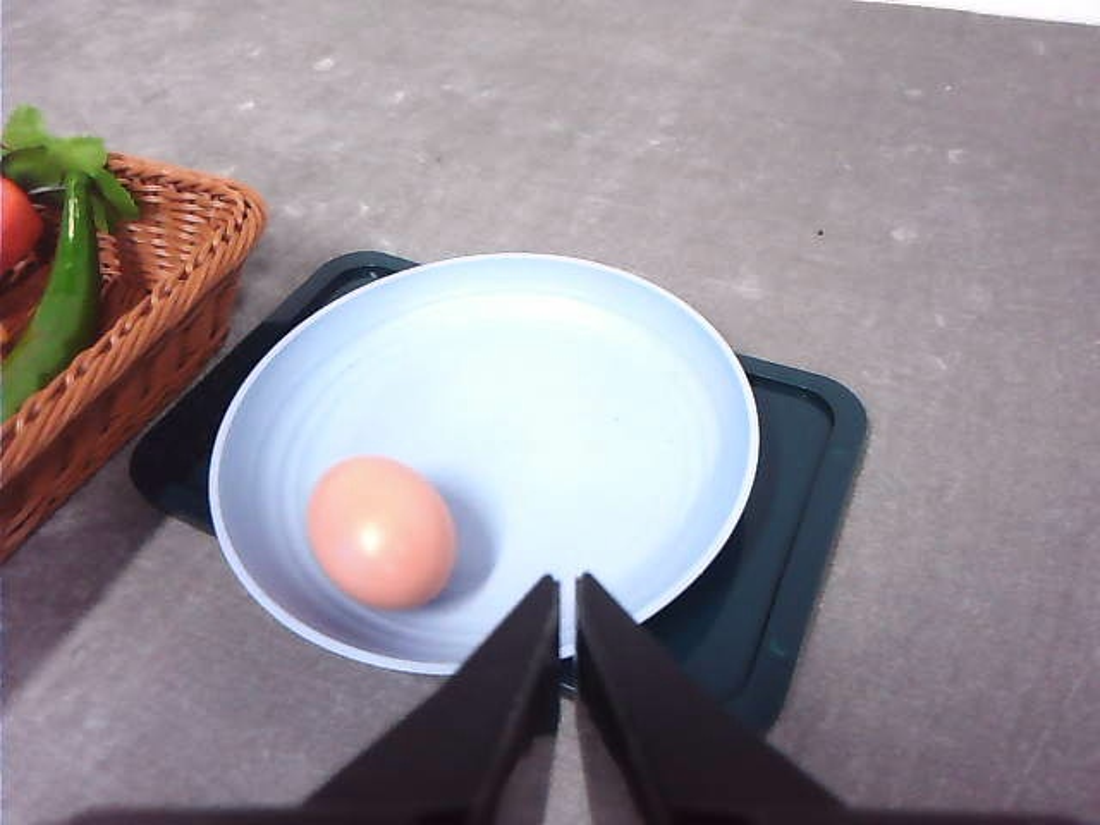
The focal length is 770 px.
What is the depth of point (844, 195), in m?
0.42
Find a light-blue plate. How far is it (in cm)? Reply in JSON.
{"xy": [568, 396], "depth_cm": 32.3}
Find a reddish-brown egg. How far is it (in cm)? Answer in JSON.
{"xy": [382, 531], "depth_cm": 24.1}
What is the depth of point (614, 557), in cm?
27.3
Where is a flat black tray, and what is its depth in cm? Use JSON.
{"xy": [800, 518], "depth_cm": 28.3}
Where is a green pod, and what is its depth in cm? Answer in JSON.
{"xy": [61, 301], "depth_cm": 32.9}
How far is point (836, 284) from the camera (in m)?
0.37
